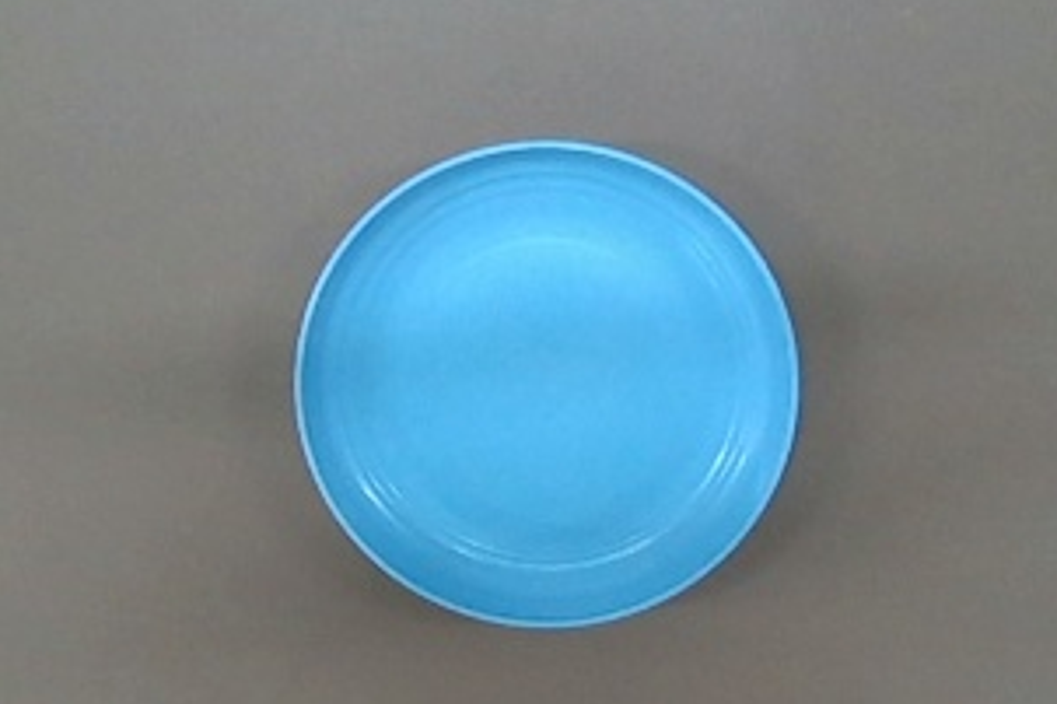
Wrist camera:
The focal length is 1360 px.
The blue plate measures 19.5 centimetres across.
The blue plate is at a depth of 54.4 centimetres.
